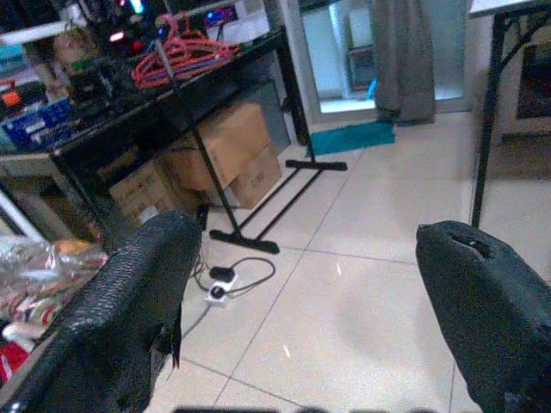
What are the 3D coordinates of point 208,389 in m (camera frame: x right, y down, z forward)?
(-0.198, 0.524, 0.995)

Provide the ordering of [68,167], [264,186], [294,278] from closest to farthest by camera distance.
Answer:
[68,167]
[294,278]
[264,186]

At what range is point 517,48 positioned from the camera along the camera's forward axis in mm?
934

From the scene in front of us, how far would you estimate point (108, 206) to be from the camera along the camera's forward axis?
3.418 ft

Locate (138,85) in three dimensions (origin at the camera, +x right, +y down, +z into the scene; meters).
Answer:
(-0.458, -0.393, 1.140)

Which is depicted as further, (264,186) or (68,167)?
(264,186)

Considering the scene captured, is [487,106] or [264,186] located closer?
[487,106]

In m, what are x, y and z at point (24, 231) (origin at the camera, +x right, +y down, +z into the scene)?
(-0.906, 0.090, 1.243)

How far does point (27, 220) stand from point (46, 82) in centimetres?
58.1

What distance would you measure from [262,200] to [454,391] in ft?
3.680

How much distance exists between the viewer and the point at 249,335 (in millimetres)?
1109

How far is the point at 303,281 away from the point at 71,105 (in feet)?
3.453

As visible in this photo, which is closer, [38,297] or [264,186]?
[38,297]

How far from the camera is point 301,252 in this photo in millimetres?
1349

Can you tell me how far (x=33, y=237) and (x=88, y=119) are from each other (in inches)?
18.82

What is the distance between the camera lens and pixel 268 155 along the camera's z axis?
5.702 feet

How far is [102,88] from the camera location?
1268 mm

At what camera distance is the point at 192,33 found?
1.157m

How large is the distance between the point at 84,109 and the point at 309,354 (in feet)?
3.463

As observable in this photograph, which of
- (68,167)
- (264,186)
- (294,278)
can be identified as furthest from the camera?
(264,186)

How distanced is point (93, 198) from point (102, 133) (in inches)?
7.39

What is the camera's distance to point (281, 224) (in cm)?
151.9

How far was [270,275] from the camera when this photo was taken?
1.290 metres
